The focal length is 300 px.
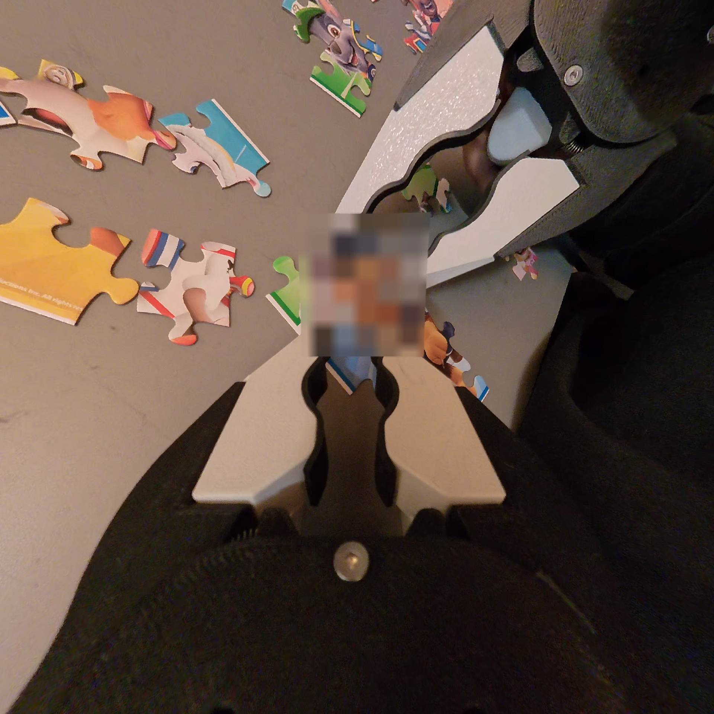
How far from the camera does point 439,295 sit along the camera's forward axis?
19.9 cm

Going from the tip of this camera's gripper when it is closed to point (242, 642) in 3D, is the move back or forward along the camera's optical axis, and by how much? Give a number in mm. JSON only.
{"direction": "back", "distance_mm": 111}

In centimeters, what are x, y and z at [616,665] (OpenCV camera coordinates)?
(3.5, 4.2, 4.0)

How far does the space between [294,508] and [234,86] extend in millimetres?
207

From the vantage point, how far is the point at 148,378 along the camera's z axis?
0.116m

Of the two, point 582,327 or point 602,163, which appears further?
point 582,327

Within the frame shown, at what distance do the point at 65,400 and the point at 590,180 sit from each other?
215 millimetres

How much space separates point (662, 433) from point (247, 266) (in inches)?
8.66

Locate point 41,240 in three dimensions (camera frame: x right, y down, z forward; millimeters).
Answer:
(-114, -42, 108)

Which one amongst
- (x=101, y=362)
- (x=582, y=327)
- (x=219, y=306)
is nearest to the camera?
(x=101, y=362)

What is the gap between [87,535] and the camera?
3.87 inches

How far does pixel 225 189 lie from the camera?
14.6 cm

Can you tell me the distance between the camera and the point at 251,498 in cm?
6.3

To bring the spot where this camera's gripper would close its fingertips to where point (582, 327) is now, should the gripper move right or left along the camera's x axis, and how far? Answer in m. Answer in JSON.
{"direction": "right", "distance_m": 0.183}

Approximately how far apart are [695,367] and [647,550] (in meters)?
0.095

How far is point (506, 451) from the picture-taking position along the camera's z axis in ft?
0.242

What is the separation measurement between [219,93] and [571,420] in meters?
0.265

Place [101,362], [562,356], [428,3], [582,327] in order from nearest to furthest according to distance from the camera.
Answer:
[101,362]
[562,356]
[582,327]
[428,3]

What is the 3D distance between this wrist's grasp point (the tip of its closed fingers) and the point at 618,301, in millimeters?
268

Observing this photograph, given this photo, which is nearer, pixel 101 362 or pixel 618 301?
pixel 101 362

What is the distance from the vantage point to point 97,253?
11.6 cm

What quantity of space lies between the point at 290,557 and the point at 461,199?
0.256 m

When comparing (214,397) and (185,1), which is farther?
(185,1)

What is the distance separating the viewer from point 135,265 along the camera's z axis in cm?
12.1

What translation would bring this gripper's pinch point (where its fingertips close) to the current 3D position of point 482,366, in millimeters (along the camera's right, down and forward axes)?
(86, 21, 51)

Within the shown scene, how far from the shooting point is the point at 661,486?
13.8 centimetres

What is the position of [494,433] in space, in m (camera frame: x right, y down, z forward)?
(0.036, 0.020, 0.079)
